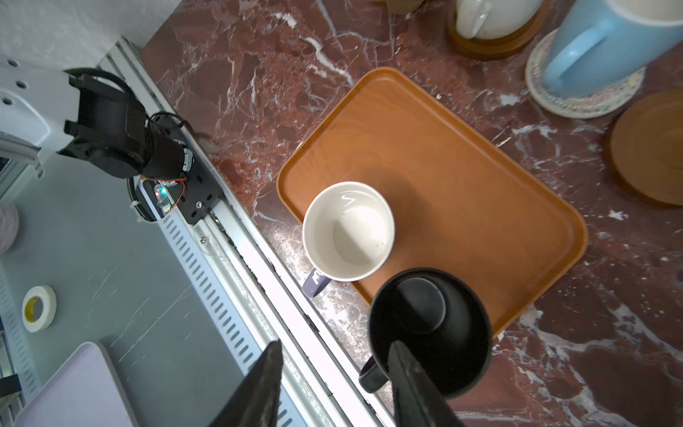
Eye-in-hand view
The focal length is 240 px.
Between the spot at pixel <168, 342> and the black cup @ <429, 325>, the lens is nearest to the black cup @ <429, 325>.
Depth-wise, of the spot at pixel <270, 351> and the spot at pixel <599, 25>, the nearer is the spot at pixel <270, 351>.
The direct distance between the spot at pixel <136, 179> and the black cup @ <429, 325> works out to 51cm.
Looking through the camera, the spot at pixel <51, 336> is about 42cm away.
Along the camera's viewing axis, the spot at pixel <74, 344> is 41cm out.
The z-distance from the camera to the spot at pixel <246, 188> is 36cm.
